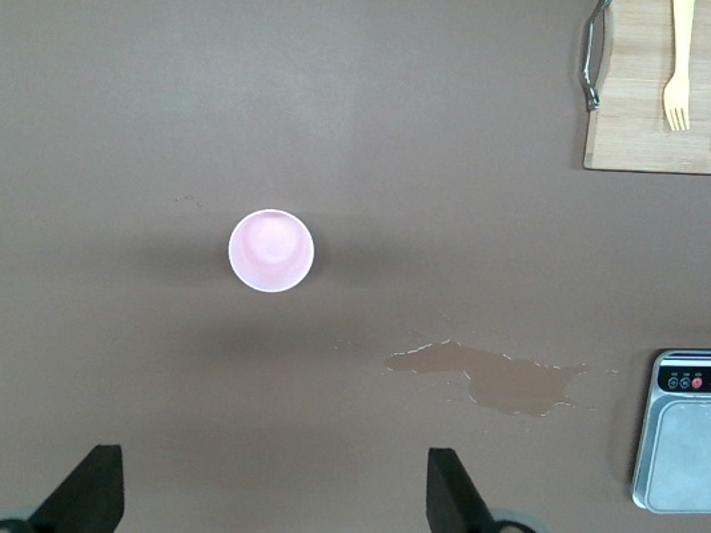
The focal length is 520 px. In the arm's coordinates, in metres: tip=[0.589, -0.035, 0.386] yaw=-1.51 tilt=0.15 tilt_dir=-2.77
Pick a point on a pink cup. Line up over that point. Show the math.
Pink cup: pixel (272, 248)
Going straight down, the gripper lands at: (282, 240)
Offset right in the image ≈ -0.012 m
Offset up in the image ≈ -0.009 m
Image right, in the arm's axes = (cos(yaw), sin(yaw)) = (cos(-1.51), sin(-1.51)) = (0.061, -0.998)
Image up, in the arm's axes = (-sin(yaw), cos(yaw)) = (0.998, 0.061)
Move = offset right × image right + offset up × image up = -0.012 × (0.061, -0.998) + (-0.009) × (0.998, 0.061) = (-0.010, 0.011) m
New position = tip + move = (0.589, -0.035) + (-0.010, 0.011) = (0.579, -0.024) m
Distance to move = √((-0.010)² + 0.011²) = 0.015 m
Lined up before the move (within 0.02 m)? 0.015 < 0.02, so yes
